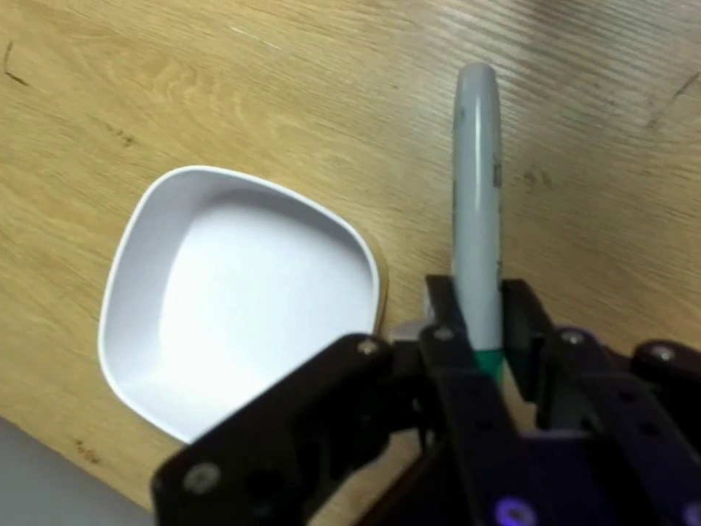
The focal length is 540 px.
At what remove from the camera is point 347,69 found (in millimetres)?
374

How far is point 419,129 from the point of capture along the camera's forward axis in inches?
14.30

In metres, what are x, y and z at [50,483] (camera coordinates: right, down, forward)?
(-0.263, 0.194, 0.479)

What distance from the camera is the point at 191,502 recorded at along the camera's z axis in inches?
3.10

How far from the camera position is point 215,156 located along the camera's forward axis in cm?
40.1

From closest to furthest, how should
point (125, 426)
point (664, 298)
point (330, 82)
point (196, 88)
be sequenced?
point (664, 298) → point (330, 82) → point (196, 88) → point (125, 426)

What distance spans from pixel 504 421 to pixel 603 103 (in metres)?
0.305

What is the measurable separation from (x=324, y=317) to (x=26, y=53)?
12.61 inches

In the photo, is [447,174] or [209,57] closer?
[447,174]

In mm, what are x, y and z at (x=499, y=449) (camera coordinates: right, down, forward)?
(23, 29, 82)

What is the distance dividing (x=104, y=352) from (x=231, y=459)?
0.301 m

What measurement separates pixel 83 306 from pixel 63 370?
56 mm

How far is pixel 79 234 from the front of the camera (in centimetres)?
43.2

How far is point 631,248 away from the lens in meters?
0.332

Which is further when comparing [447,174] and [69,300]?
[69,300]

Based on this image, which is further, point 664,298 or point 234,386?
point 234,386

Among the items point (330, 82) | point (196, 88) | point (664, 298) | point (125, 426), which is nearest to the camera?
point (664, 298)

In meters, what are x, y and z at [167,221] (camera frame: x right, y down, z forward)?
(-0.127, -0.029, 0.377)

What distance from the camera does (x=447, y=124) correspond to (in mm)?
358

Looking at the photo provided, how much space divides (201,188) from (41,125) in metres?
0.168

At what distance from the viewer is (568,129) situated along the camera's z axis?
0.339 metres

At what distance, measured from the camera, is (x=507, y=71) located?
13.66 inches

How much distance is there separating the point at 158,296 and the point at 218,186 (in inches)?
3.77
